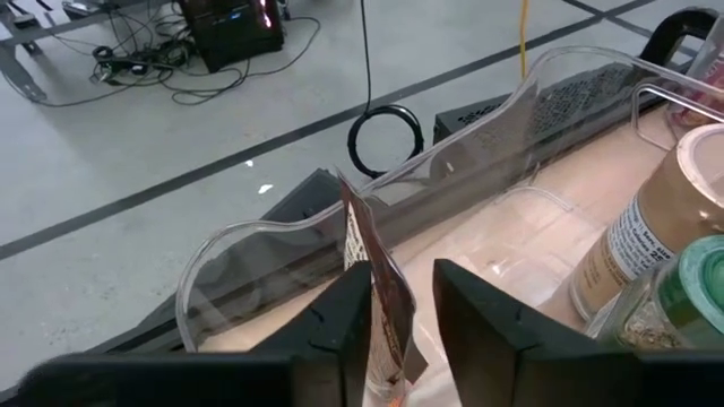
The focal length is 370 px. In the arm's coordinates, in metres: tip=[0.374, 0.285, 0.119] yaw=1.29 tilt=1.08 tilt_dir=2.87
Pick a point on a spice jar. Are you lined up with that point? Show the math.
Spice jar: at (664, 314)
Going straight down, the gripper lands at: (398, 274)
Error right in the image: about 0.089 m
Error up in the image: about -0.005 m
Image right, in the arm's axes = (cos(yaw), sin(yaw)) = (cos(1.29), sin(1.29)) = (0.277, 0.961)
Image up, in the arm's axes = (-sin(yaw), cos(yaw)) = (-0.961, 0.277)
Move = error right * image right + error up * image up = 0.089 * (0.277, 0.961) + (-0.005) * (-0.961, 0.277) = (0.029, 0.084) m
Target = tip + move = (0.374, 0.285) + (0.029, 0.084) = (0.403, 0.369) m
Length of the move = sqrt(0.029^2 + 0.084^2) = 0.089 m
Lined up (within 0.02 m)? 0.089 >= 0.02, so no
